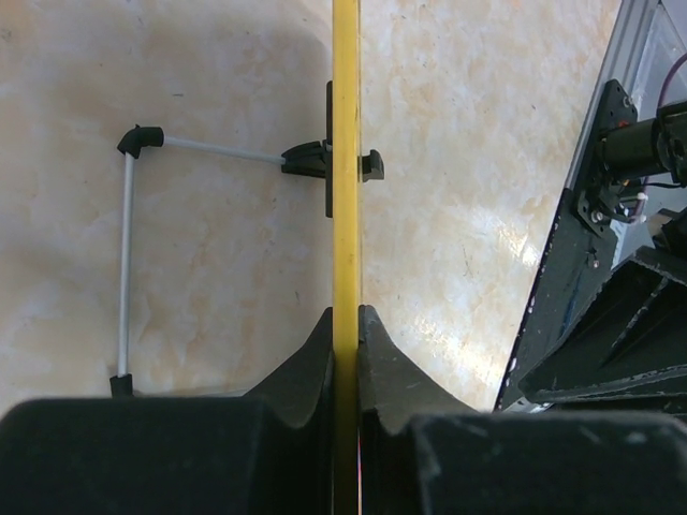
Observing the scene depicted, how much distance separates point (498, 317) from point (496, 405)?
81 mm

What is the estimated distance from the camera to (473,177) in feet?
1.38

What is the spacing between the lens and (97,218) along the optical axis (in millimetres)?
249

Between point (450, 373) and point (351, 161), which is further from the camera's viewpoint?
point (450, 373)

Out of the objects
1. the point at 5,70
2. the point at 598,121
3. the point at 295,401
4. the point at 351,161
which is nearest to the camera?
the point at 295,401

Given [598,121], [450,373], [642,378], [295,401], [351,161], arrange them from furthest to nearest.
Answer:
[598,121], [450,373], [642,378], [351,161], [295,401]

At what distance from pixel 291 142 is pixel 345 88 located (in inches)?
8.84

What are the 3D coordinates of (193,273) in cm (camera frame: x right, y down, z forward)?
(-8.9, 0.9, 27.6)

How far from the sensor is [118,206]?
10.03 inches

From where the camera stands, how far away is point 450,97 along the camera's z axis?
0.41 metres

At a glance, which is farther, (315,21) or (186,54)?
(315,21)

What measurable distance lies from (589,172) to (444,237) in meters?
0.24

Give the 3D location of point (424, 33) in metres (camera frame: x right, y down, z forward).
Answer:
(0.069, -0.191, 0.393)

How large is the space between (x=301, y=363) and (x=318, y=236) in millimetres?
232

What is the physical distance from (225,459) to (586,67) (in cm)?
63.9

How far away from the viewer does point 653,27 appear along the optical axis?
0.64 metres

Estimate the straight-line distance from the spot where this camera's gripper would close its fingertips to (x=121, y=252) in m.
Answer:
0.16

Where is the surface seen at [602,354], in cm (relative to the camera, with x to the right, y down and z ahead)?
(11.4, 4.3, 20.1)

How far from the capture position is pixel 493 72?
0.44m

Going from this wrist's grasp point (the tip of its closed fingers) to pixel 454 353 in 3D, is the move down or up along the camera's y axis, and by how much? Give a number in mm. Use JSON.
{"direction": "down", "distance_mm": 63}

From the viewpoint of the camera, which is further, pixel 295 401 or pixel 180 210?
pixel 180 210

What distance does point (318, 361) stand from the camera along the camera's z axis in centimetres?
9.8

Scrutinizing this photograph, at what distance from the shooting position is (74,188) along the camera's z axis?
24.3 centimetres

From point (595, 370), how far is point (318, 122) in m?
0.23

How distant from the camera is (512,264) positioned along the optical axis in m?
0.45

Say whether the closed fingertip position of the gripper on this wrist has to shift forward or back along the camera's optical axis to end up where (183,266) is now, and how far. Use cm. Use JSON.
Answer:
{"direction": "forward", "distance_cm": 12.3}

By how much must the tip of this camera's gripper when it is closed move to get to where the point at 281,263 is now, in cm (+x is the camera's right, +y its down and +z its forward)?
(-4.3, -1.5, 15.9)
